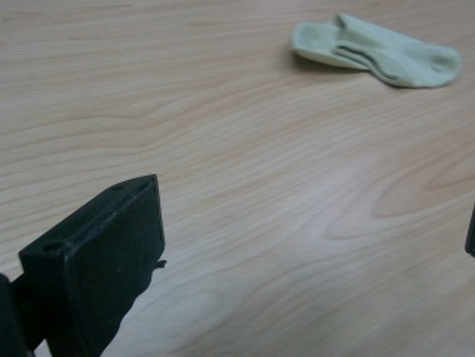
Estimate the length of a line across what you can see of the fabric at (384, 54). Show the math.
True size ≈ 13.2 cm
Edges: (297, 27), (455, 76)
Size in the image = √((455 − 297)² + (76 − 27)²) = 165 px
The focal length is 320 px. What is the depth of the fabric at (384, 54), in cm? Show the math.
Depth = focal length × true size / size in the image = 320 × 13.2 / 165 = 25.6 cm
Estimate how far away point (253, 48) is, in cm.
26.0
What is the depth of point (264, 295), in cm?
12.7
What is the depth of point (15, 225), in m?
0.135
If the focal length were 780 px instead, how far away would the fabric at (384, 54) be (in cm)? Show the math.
Depth = focal length × true size / size in the image = 780 × 13.2 / 165 = 62.4 cm
